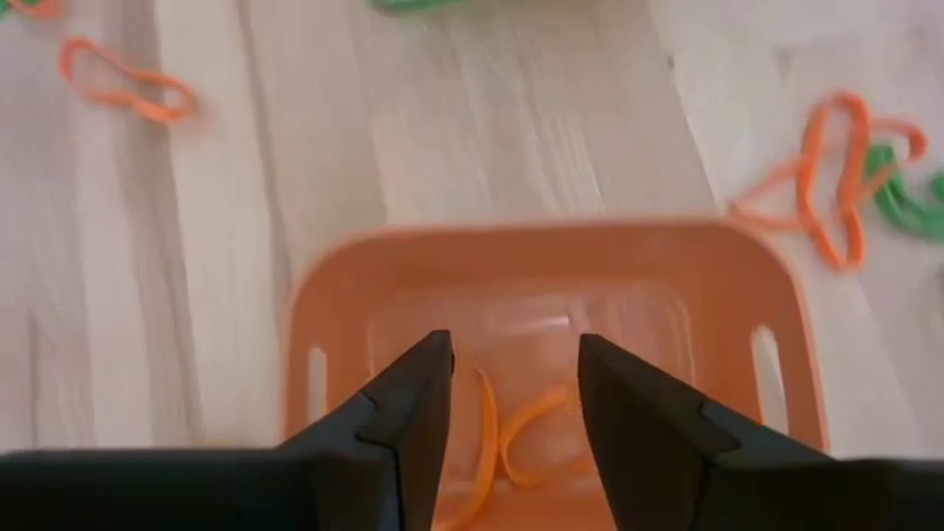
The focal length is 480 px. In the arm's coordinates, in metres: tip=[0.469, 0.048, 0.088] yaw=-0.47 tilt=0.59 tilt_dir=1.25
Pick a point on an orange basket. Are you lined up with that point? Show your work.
Orange basket: at (546, 244)
Where the gripper would land: (520, 360)
Offset right in the image ≈ 0.009 m
Offset up in the image ≈ 0.036 m
Image right, in the arm's axes = (cos(yaw), sin(yaw)) = (cos(-0.47), sin(-0.47)) = (0.892, -0.453)
Image up, in the arm's axes = (-sin(yaw), cos(yaw)) = (0.453, 0.892)
Move = offset right * image right + offset up * image up = 0.009 * (0.892, -0.453) + 0.036 * (0.453, 0.892) = (0.024, 0.028) m
Goal = tip + move = (0.469, 0.048) + (0.024, 0.028) = (0.493, 0.076) m
Length of the move = sqrt(0.024^2 + 0.028^2) = 0.037 m
Lined up (within 0.02 m)? 0.037 >= 0.02, so no
